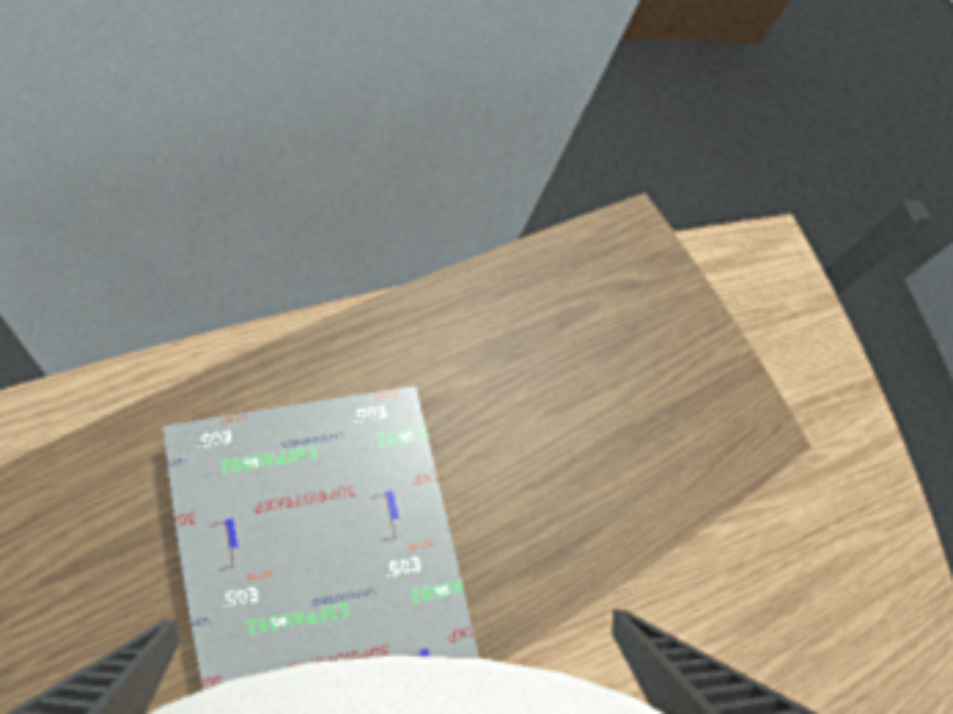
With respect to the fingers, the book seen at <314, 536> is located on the left.
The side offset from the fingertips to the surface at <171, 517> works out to 13.4 cm left.
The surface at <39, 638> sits 33.3 cm from the gripper's fingertips.
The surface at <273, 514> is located 26.9 cm from the end effector's fingertips.
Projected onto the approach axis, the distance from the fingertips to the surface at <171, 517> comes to 27.2 cm.
